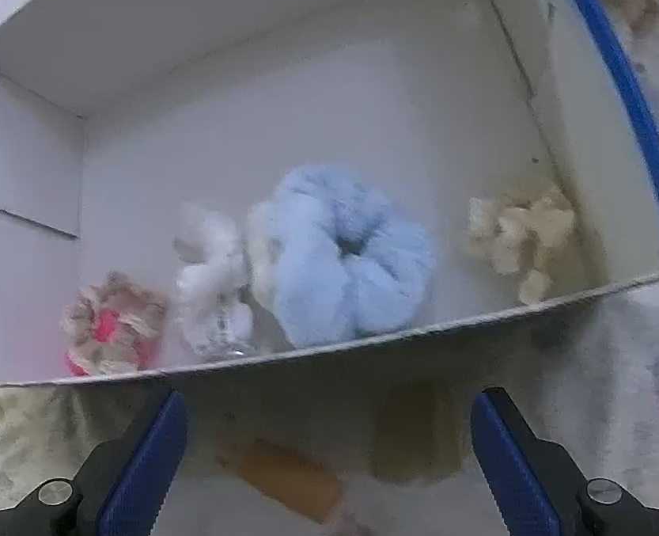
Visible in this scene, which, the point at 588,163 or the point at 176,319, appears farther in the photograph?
the point at 176,319

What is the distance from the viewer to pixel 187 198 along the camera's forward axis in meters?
0.302

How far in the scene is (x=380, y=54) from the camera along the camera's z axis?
0.274 m

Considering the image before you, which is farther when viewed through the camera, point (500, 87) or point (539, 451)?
point (500, 87)

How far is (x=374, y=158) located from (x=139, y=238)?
16.5cm

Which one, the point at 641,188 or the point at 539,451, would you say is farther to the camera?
the point at 641,188

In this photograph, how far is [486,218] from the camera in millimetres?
214

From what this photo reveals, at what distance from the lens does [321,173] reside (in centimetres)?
22.8

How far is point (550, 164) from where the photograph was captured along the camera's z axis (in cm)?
22.9

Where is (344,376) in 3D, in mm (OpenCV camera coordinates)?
(7, 54, 237)

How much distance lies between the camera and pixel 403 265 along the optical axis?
0.207 m

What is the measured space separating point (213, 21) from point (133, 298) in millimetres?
187

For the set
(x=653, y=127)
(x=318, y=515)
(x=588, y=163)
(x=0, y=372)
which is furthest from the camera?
(x=0, y=372)

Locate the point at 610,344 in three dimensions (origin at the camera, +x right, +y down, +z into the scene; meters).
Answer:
(0.128, 0.035, 0.193)

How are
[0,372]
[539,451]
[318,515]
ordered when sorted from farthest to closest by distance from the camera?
[0,372] → [318,515] → [539,451]

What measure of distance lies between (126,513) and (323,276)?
127 millimetres

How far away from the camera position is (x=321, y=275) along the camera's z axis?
190 mm

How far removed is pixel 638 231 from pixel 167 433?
14.9 centimetres

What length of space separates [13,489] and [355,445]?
273mm

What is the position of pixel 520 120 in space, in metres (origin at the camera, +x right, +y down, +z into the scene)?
(0.102, -0.079, 0.238)

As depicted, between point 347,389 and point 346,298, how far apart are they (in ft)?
0.203

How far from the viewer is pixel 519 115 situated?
23.8 centimetres

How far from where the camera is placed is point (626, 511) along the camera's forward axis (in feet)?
0.212
